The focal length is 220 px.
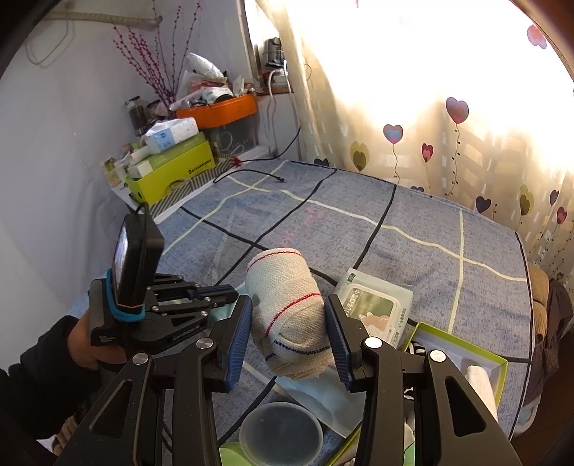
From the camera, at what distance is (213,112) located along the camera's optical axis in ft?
1.836

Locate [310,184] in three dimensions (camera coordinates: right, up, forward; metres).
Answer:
(0.056, 0.136, 0.496)

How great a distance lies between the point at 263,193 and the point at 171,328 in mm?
382

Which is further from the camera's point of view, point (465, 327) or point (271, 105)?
point (271, 105)

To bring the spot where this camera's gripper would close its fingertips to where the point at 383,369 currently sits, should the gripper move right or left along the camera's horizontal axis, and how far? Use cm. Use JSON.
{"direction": "right", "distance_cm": 3.2}

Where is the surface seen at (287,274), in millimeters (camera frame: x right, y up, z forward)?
(1, -17, 127)

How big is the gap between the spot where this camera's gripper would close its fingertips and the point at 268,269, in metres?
0.025

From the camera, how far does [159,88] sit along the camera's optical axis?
658 millimetres

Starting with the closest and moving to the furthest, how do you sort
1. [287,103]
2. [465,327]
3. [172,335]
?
[172,335] → [465,327] → [287,103]

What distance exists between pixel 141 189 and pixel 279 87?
0.527 metres

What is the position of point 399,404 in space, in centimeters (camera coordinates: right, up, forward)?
(3.3, -4.7, 4.6)

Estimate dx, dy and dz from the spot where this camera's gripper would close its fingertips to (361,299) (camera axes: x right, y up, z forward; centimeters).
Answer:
(7.5, -1.9, 8.0)

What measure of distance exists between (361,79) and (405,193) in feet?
0.947

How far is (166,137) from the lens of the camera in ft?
1.627

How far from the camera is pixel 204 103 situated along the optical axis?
56.1cm

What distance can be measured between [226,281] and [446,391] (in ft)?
1.049

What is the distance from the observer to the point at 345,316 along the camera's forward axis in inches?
3.84

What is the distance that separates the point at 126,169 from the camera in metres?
0.683

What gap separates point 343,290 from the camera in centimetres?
22.7

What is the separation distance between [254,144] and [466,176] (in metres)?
0.719

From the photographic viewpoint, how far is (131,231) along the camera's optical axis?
0.140 meters

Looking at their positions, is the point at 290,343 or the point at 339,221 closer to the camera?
the point at 290,343

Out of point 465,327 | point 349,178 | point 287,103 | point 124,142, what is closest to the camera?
point 465,327

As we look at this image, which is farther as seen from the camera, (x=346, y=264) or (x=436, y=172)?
(x=436, y=172)

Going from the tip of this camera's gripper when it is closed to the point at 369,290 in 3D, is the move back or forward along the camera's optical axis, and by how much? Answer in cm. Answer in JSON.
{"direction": "forward", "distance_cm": 8.9}

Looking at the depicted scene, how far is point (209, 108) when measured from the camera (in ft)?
1.808

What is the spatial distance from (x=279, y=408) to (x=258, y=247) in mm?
260
